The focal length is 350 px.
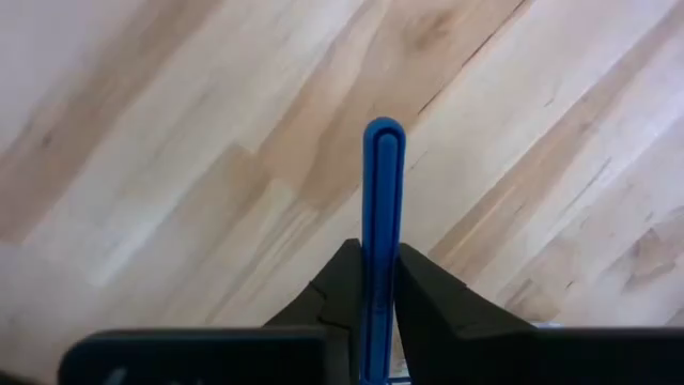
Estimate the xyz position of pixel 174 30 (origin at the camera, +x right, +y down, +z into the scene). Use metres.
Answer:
(-0.046, -0.045, 0.093)

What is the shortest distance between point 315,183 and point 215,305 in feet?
0.197

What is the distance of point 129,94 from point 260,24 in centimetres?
4.2

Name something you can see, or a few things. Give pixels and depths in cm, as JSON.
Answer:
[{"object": "thin blue stick", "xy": [383, 194], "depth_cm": 8.9}]

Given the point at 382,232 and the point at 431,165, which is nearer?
the point at 382,232

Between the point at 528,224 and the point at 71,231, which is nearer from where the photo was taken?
the point at 71,231

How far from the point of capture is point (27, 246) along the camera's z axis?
106 millimetres

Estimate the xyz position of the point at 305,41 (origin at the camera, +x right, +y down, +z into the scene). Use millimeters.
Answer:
(-12, -46, 102)

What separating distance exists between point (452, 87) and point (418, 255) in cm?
6.0

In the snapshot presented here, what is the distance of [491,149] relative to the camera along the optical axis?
131 mm

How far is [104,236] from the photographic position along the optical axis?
0.361 feet

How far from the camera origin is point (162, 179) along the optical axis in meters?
0.107

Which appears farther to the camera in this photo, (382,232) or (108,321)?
(108,321)

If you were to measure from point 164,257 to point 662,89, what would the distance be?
20.1 centimetres

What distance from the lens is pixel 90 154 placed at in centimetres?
10.0

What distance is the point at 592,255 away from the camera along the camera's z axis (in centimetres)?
16.7

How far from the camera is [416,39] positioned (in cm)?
10.9

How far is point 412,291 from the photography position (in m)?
0.079
